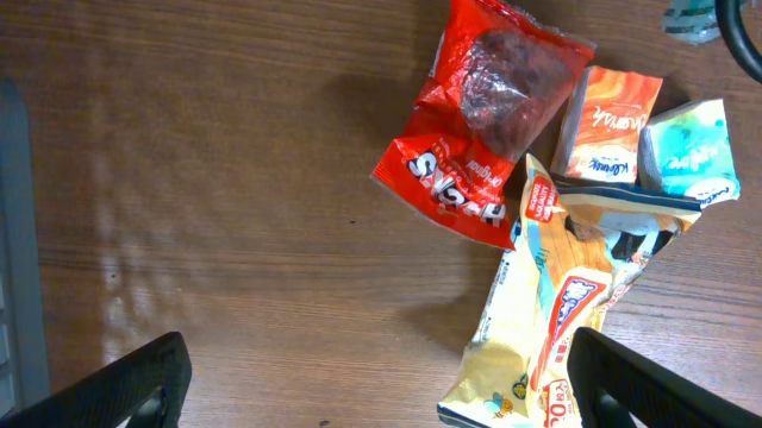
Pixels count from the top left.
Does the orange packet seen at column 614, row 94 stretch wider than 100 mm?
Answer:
no
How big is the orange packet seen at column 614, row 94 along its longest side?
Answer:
approximately 71 mm
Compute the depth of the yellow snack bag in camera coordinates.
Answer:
approximately 241 mm
